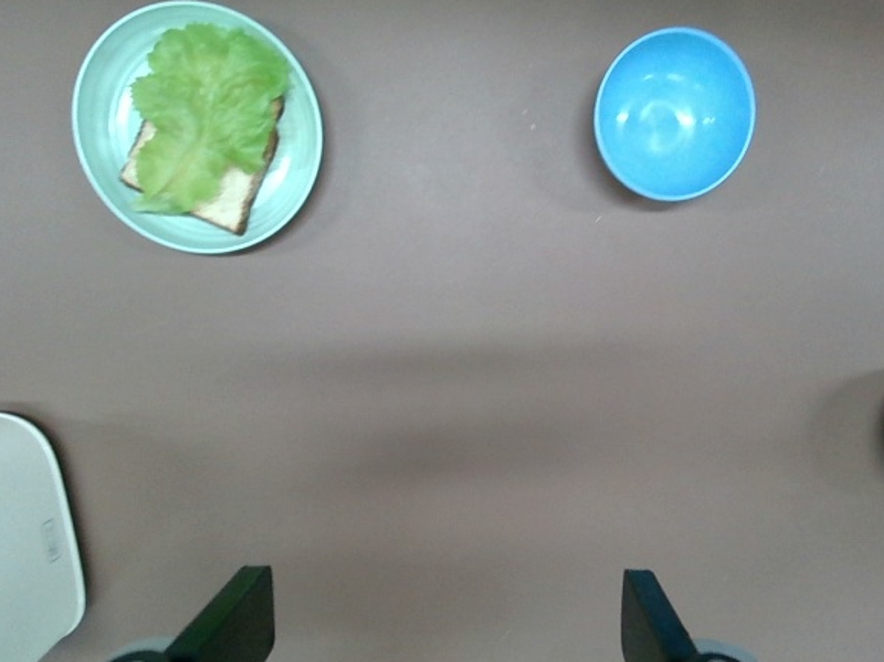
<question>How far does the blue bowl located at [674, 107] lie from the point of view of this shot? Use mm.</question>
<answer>519 mm</answer>
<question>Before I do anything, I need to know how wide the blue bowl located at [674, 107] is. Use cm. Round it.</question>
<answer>13 cm</answer>
